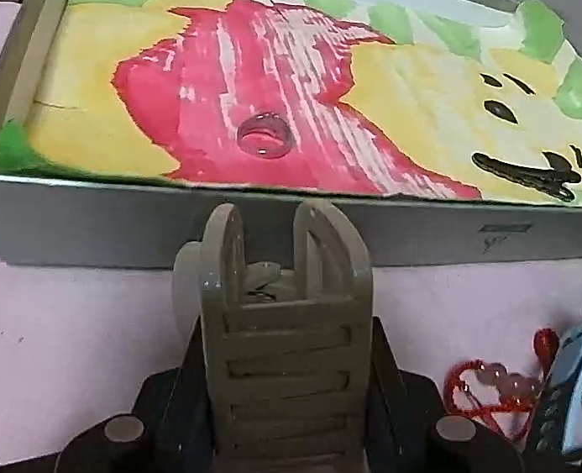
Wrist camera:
Q: Is the separation between the point at [516, 407] and the camera under 21cm? Return a boolean.
A: true
Q: What's the range from the camera to the dark hair clip at [528, 177], in cm?
A: 23.6
Q: How much extra distance from the camera does the point at [403, 110] have compared with the beige ladder-shaped clip at [276, 331], in cm?
A: 16.1
Q: Of the grey box at [101, 224] and the point at [384, 46], which lies nearer to the camera?
A: grey box at [101, 224]
Q: The point at [532, 94] farther than the point at [567, 152] by, in cm?
A: 4.2
Q: Is the point at [31, 333] more distant from the camera than 20cm? Return a boolean.
A: false
Q: Depth estimate for the point at [430, 358], please. Give it in cm.
A: 15.9
